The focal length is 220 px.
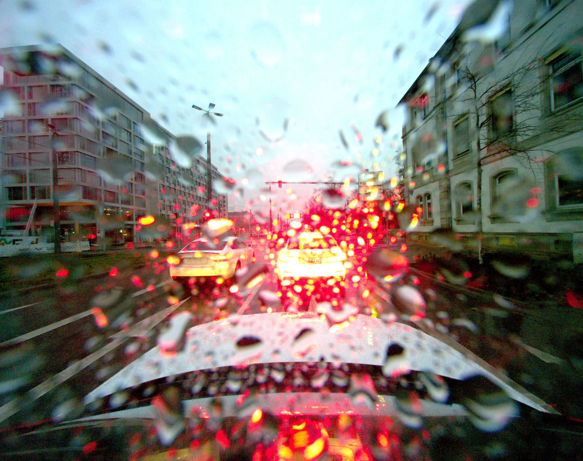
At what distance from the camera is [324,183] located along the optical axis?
57.4 ft

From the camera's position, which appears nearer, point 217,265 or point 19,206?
point 217,265

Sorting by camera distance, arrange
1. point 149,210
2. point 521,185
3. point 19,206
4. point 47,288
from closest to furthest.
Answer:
point 47,288 → point 521,185 → point 19,206 → point 149,210

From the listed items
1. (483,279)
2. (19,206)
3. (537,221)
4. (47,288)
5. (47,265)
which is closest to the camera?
(483,279)

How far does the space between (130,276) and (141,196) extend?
59821mm

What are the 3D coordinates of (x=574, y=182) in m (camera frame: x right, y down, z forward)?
(9.50, -1.56, 7.43)

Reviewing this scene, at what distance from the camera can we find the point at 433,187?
50.0 ft

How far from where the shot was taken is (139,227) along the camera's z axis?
5124cm

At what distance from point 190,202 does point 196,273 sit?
80.2 m

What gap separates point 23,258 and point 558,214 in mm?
33321

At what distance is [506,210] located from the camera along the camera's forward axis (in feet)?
33.9

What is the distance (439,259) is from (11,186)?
2648 inches

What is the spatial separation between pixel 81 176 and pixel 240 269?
174 feet

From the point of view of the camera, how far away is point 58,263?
13.5 metres

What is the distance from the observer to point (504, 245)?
402 inches

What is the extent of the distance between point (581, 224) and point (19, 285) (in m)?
18.2

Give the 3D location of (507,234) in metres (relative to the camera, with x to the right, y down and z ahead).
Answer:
(9.78, 0.23, 10.07)

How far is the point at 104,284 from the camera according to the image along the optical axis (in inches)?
257

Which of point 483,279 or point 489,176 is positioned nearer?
point 483,279

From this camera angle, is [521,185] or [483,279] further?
[521,185]

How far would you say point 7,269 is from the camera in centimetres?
1165

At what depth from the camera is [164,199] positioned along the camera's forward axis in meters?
62.7

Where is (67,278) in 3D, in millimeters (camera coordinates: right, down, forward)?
(-7448, 1597, 7114)
